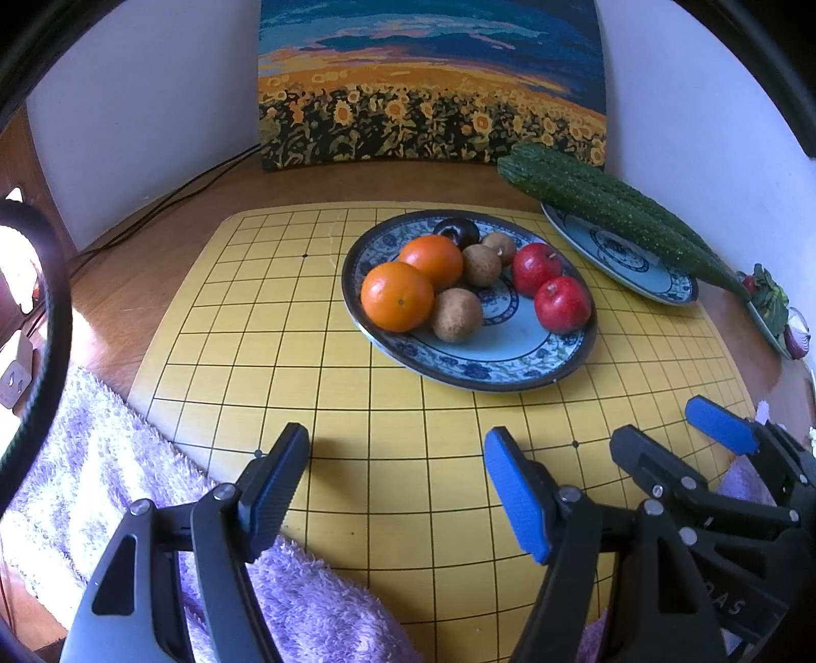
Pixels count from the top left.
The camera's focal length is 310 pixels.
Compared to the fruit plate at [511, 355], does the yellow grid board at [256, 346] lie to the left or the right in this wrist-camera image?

left

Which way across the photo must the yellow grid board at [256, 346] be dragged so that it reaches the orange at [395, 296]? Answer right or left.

right

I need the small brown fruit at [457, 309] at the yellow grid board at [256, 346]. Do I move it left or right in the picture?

left

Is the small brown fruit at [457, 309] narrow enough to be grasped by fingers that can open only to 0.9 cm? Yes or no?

No

